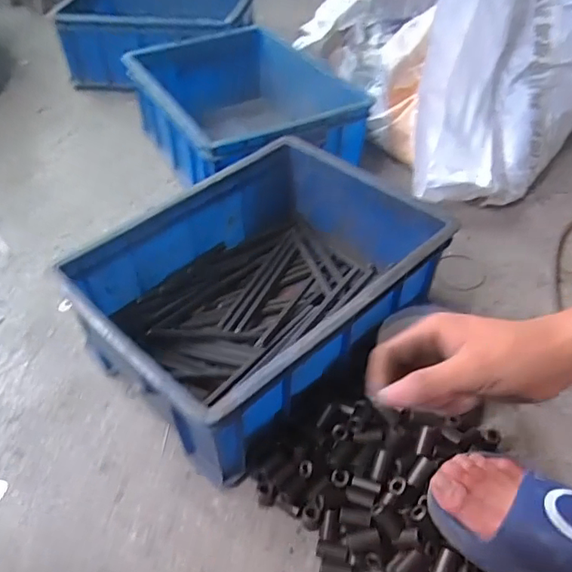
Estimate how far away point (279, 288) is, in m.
0.573
